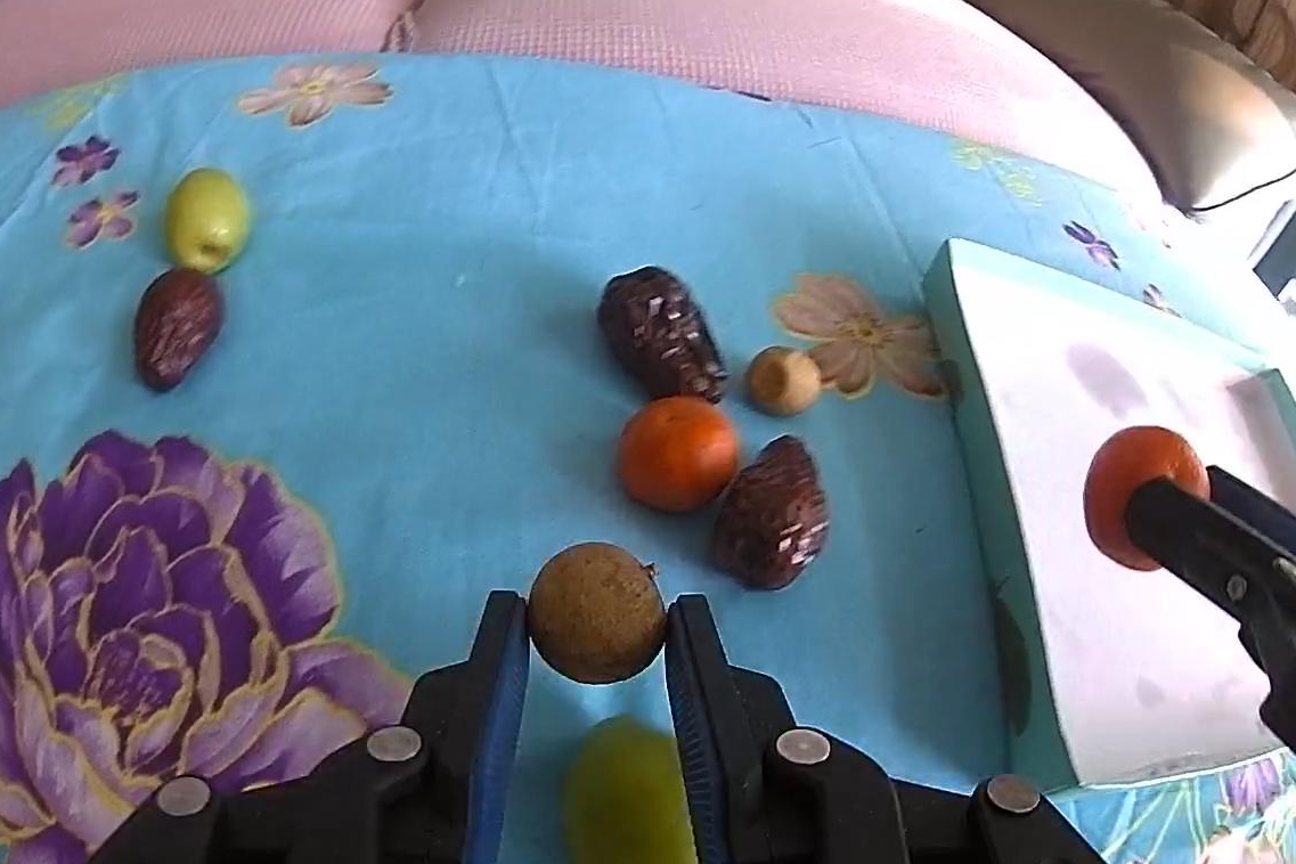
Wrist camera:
Input: Treated as a south-up map, would the green fruit at (630,841) lie to the north of the small brown fruit at (592,610)?
Output: yes
Input: A scanner reads this picture one horizontal line at a time, beginning with the bottom line. Which of the green fruit at (630,841) or the small brown fruit at (592,610) does it reach first?
Output: the green fruit
